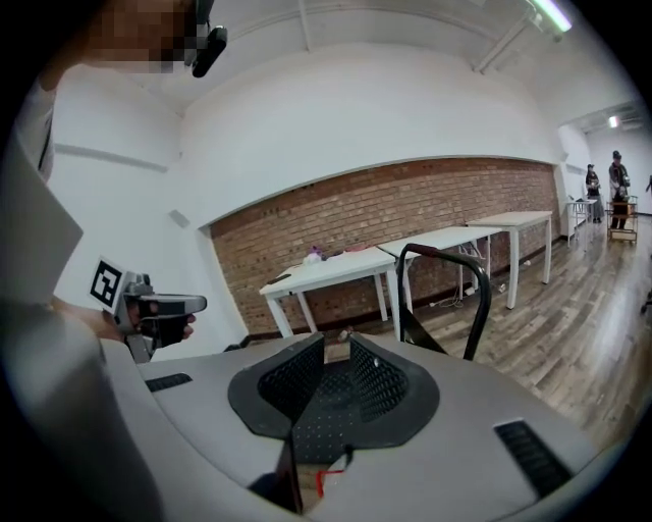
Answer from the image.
What's the camera's distance to the long brick wall seen at (408, 214) (m)? Roughly is fine. If it isn't there, say "can't see it".

1.3

How much distance separates the camera from the spot at pixel (384, 330) (m)? Roughly is fine.

1.3

Does the camera see the spot at pixel (343, 161) from a shorter distance than the spot at pixel (446, 255)?

Nope.

